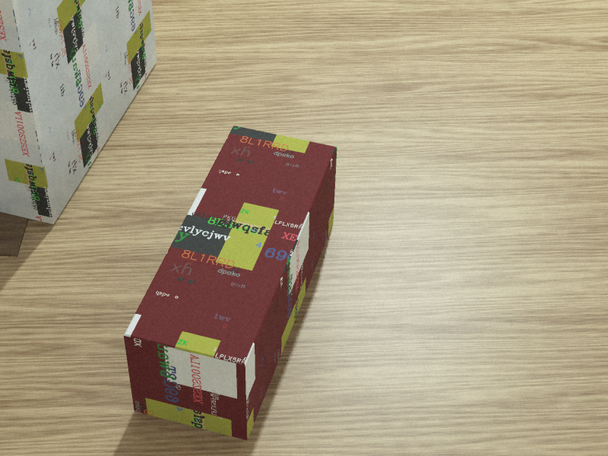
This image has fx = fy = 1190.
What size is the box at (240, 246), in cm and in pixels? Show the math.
Physical size ≈ 20.4 cm
Edges: (172, 420), (285, 136)
Apparent size = √((285 - 172)² + (420 - 136)²) = 306 px
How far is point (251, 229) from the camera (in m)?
0.734
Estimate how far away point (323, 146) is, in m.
0.790
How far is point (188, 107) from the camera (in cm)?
93.1
